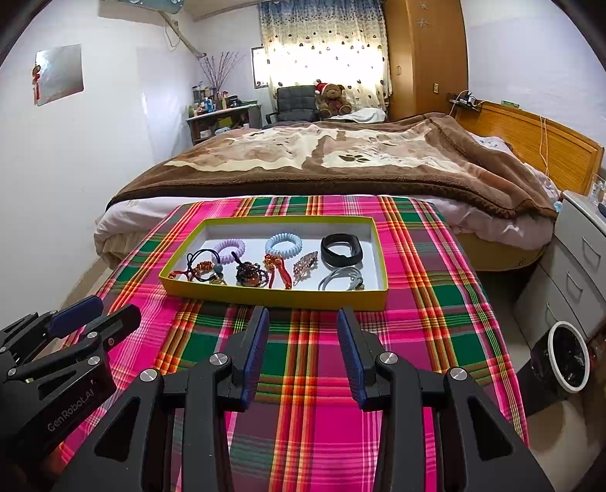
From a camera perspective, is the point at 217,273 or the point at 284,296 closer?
the point at 284,296

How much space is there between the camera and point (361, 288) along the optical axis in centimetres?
27.0

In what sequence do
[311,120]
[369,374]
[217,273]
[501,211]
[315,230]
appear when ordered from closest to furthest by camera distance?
[369,374]
[217,273]
[315,230]
[501,211]
[311,120]

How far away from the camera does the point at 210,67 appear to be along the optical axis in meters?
2.043

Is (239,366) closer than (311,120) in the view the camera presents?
Yes

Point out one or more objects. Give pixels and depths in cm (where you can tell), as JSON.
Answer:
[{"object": "shallow yellow-green tray", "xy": [272, 297], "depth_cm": 24.7}, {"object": "black bin", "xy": [566, 356]}]

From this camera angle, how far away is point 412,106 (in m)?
1.612

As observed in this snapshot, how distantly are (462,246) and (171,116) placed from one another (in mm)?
2473

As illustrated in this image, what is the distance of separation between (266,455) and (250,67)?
3011 millimetres

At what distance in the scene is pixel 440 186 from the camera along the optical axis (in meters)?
0.544

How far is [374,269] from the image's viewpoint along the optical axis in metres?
0.297

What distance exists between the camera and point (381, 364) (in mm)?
72

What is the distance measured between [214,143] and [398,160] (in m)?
1.002

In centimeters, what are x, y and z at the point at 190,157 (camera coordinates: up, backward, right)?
(41.6, -96.2, -52.1)

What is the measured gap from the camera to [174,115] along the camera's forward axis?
1859mm

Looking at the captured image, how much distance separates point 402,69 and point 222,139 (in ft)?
5.705

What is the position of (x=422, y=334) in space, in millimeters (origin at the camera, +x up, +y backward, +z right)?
(-90, -213, 124)

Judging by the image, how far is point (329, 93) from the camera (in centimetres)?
214.4
